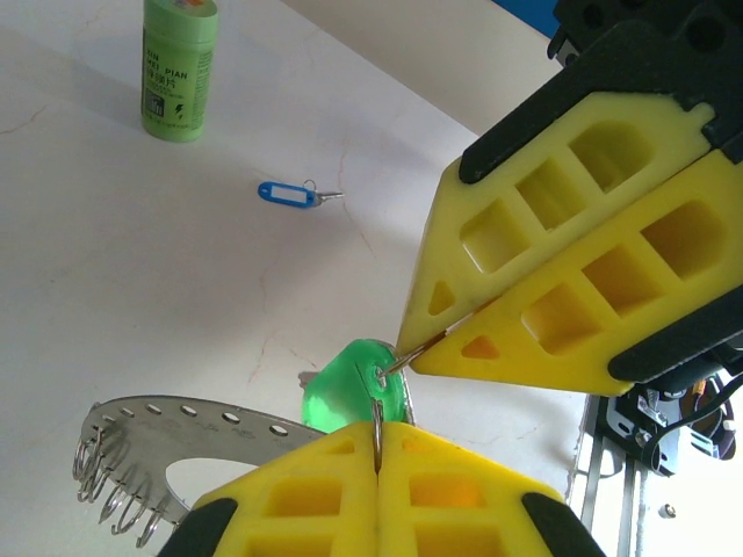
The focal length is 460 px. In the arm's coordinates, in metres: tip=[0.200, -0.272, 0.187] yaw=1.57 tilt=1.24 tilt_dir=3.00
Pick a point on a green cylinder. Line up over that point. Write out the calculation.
Green cylinder: at (179, 37)
Where the gripper would land: below the picture
Error right in the picture ≈ -0.120 m
Error up in the picture ≈ 0.303 m
Picture right, in the arm's axes = (cos(yaw), sin(yaw)) = (cos(1.57), sin(1.57)) = (0.001, 1.000)
Picture up, in the arm's axes = (-sin(yaw), cos(yaw)) = (-1.000, 0.001)
Move = error right * picture right + error up * picture up = -0.120 * (0.001, 1.000) + 0.303 * (-1.000, 0.001) = (-0.303, -0.120) m
Target = tip + move = (0.200, -0.272) + (-0.303, -0.120) = (-0.103, -0.392) m
Length of the move = sqrt((-0.303)^2 + (-0.120)^2) = 0.326 m
Lined up before the move (within 0.02 m)? 0.326 >= 0.02, so no
